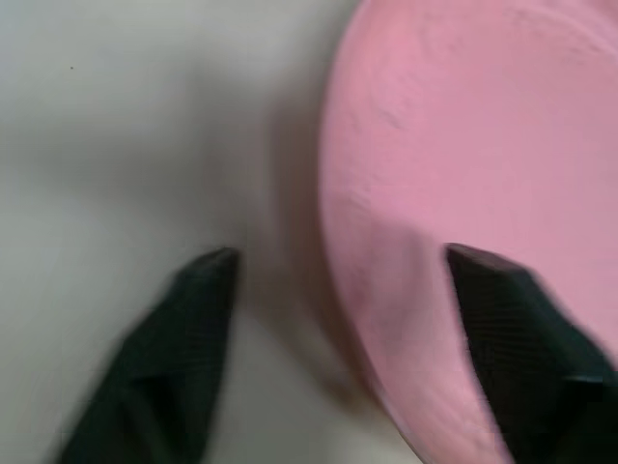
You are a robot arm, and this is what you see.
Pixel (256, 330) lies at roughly 3.9 in from the camera.
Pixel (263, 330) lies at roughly 3.9 in from the camera.
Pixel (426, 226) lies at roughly 4.4 in from the camera.
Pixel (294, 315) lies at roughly 4.0 in from the camera.
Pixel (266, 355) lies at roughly 3.8 in from the camera.
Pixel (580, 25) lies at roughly 6.2 in from the camera.
